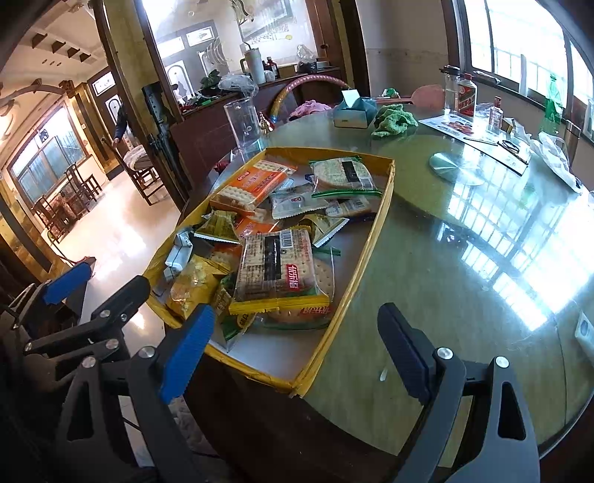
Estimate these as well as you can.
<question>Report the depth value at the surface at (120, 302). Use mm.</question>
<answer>Looks like 103 mm.</answer>
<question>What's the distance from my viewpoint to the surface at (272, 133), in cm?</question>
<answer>56.5 cm, roughly.</answer>
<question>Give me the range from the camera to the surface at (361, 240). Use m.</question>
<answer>It's 0.244 m away.</answer>
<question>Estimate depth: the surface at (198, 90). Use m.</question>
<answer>Around 1.132 m.</answer>
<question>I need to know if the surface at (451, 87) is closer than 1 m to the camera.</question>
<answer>yep</answer>
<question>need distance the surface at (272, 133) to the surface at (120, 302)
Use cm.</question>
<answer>Estimated: 57.2 cm.</answer>
